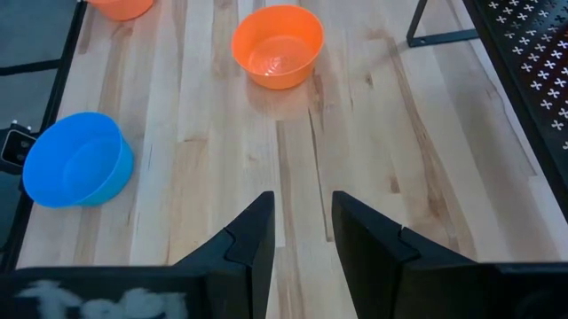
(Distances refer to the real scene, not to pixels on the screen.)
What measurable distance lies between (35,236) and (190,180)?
20.0 centimetres

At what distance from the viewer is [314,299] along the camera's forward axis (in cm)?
28.7

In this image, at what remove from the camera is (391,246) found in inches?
2.55

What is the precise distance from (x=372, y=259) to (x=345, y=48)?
383mm

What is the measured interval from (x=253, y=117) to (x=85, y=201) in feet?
0.706

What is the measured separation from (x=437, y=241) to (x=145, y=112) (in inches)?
15.50

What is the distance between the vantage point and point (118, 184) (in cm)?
34.1

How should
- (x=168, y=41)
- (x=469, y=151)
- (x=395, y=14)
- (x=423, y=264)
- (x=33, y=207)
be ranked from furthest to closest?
(x=168, y=41) > (x=395, y=14) > (x=33, y=207) > (x=469, y=151) > (x=423, y=264)

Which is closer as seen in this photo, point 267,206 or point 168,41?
point 267,206

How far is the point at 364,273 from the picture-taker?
0.077 m

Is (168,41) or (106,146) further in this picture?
(168,41)

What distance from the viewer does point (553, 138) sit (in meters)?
0.185

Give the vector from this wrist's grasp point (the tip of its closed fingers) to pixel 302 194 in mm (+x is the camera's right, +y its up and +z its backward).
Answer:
(12, -23, -221)

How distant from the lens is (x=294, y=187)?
1.096 ft

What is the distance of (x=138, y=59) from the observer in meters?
0.441

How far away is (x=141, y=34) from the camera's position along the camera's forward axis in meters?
0.462

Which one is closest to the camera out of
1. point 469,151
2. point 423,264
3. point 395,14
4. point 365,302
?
point 423,264

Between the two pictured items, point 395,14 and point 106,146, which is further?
point 395,14

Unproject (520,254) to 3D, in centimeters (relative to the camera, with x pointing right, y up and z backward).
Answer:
(23.4, -9.5, -28.1)

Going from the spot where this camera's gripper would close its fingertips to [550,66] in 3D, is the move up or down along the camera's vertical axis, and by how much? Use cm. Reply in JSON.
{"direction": "up", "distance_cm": 8.4}

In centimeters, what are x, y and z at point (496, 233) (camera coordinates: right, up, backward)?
(21.7, -7.7, -29.0)

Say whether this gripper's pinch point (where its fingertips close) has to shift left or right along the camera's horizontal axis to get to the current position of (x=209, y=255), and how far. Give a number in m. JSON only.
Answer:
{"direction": "left", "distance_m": 0.026}

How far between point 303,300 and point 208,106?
0.266 metres

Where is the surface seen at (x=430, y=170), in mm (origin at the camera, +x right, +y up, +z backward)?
(167, -14, -323)

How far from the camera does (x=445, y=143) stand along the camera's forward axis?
1.094 ft

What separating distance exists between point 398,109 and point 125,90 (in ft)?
1.246

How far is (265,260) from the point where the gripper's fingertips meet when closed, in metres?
0.035
